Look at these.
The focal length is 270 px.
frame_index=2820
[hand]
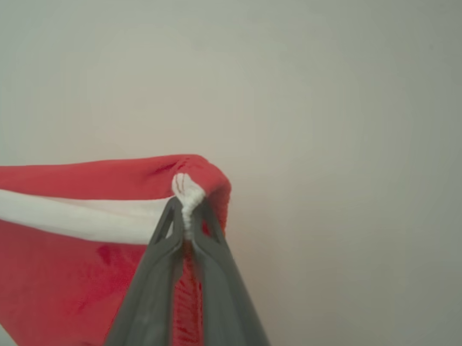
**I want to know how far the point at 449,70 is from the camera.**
209 millimetres

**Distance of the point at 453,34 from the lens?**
205 millimetres

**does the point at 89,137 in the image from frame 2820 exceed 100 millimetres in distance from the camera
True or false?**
True

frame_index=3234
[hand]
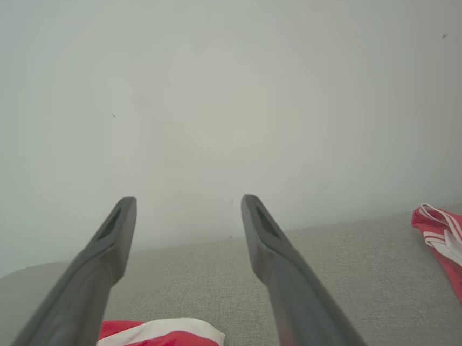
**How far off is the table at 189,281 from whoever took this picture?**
348 millimetres

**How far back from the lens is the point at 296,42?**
463 millimetres

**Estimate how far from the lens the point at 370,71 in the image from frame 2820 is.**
221 millimetres

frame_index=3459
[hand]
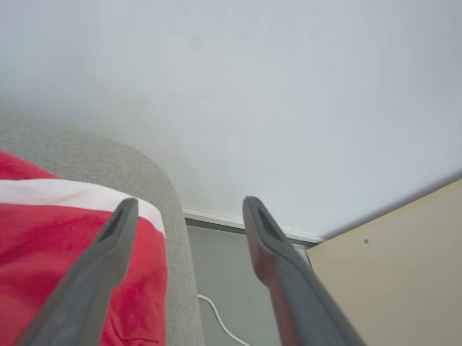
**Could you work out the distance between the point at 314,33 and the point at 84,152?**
311 millimetres

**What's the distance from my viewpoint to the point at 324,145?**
526 millimetres

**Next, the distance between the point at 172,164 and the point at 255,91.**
187 millimetres

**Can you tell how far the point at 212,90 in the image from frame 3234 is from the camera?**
503 millimetres

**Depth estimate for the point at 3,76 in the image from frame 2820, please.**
346 millimetres

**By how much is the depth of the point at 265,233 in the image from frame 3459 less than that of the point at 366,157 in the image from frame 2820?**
144 millimetres

